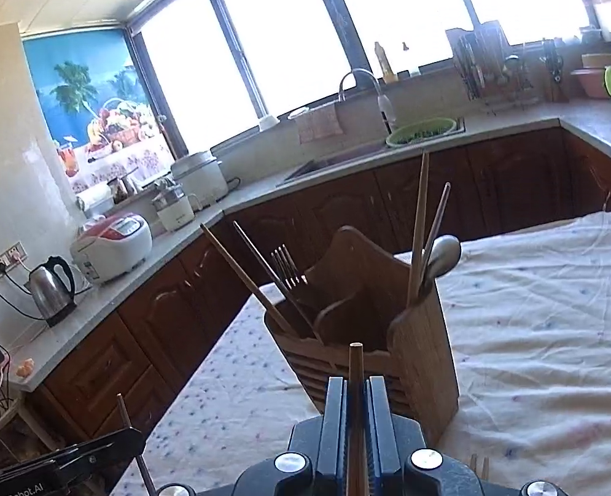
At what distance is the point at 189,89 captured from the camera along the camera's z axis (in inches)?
90.83

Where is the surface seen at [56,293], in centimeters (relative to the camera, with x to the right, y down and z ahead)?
(-96.8, 14.1, 122.2)

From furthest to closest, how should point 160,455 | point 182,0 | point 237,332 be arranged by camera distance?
point 182,0 → point 237,332 → point 160,455

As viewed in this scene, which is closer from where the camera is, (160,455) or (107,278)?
(160,455)

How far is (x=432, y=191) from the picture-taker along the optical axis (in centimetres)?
132.8

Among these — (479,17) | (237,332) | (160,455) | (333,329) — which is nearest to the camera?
(333,329)

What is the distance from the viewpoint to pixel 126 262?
4.322 feet

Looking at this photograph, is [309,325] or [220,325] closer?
[309,325]

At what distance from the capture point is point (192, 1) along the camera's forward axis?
2.012m

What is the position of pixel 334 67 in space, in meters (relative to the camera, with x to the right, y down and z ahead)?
(0.136, -1.019, 1.959)

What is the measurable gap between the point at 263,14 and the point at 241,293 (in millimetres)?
1624

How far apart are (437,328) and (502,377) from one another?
11.4 cm

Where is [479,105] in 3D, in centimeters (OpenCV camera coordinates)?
(74.3, -65.3, 146.2)

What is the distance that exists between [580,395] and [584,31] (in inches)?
73.97

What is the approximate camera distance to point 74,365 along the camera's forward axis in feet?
3.066

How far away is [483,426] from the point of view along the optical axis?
0.280m

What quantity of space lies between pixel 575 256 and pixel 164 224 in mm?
1695

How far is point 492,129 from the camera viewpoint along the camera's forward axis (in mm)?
1151

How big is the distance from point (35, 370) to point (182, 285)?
67.7 centimetres

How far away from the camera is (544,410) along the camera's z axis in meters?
0.258

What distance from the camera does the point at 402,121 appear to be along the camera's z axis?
172.0cm

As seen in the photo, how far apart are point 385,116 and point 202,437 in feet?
5.141

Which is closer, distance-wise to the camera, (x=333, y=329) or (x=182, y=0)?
(x=333, y=329)
